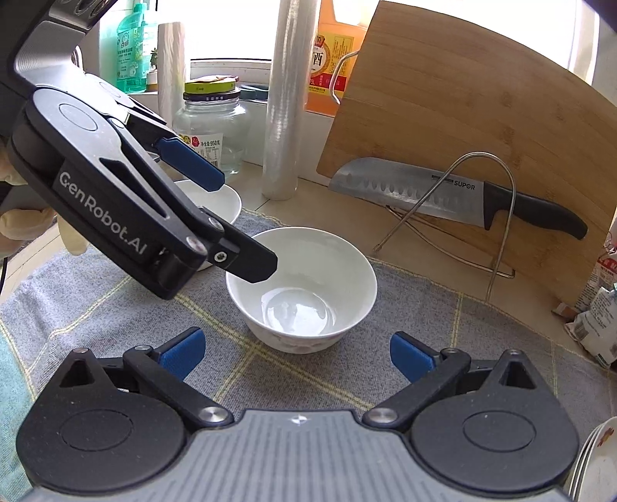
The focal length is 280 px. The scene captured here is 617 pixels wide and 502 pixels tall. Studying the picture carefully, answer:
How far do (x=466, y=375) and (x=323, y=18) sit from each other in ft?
1.38

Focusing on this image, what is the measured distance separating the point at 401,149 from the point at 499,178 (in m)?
0.11

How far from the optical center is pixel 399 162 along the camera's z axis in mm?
279

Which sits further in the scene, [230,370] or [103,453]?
[230,370]

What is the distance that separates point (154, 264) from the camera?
0.07 meters

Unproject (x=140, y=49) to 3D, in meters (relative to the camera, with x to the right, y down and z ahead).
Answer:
(-0.364, -0.499, 0.448)

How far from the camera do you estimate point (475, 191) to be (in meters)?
0.24

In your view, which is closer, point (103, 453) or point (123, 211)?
point (103, 453)

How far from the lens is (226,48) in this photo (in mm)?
490

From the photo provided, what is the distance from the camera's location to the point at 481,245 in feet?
0.84

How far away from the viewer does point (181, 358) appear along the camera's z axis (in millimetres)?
106

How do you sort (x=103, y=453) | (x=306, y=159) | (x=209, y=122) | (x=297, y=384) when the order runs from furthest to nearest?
1. (x=306, y=159)
2. (x=209, y=122)
3. (x=297, y=384)
4. (x=103, y=453)

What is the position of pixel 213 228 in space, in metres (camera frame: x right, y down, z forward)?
(-0.030, -0.013, 0.097)

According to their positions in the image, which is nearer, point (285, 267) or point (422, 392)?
point (422, 392)

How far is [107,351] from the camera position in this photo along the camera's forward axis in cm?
18.7

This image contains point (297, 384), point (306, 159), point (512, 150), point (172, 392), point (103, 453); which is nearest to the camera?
point (103, 453)

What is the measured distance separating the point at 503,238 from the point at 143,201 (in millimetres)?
297

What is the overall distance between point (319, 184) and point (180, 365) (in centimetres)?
37.2

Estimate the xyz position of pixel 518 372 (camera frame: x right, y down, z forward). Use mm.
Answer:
(70, 34, 66)

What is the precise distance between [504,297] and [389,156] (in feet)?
0.72

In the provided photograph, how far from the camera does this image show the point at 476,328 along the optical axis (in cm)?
24.7

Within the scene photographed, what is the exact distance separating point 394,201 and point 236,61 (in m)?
0.46

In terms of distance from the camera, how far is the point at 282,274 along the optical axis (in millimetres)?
253
